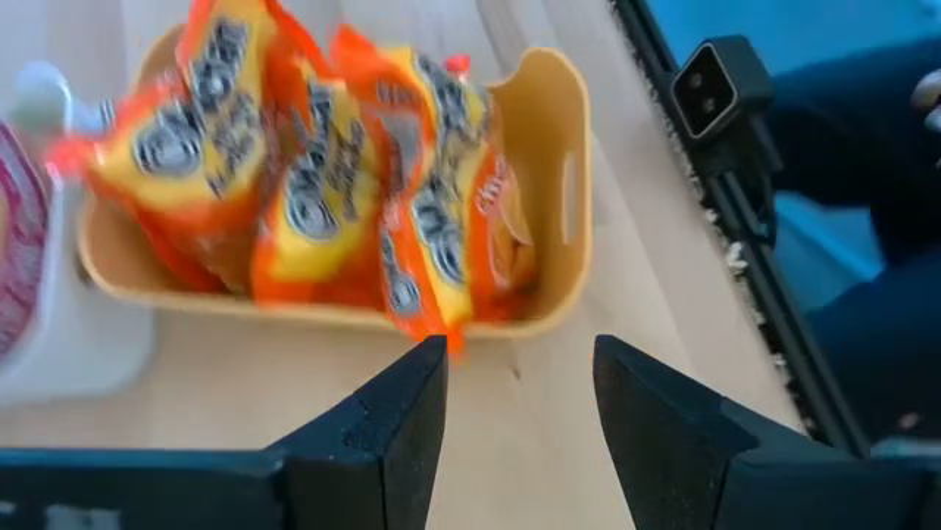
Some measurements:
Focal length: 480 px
**Question:** If the camera turned toward the orange-yellow Maruchan noodle packet seen at (315, 264) and badly overshot, from which edge of the view would the orange-yellow Maruchan noodle packet seen at (315, 264) leave, right or left?
**Answer:** Right.

**Question:** Would you disagree or agree that, from the camera's view, the orange-yellow Maruchan noodle packet seen at (315, 264) is not on the gripper's right?
**Answer:** Agree.

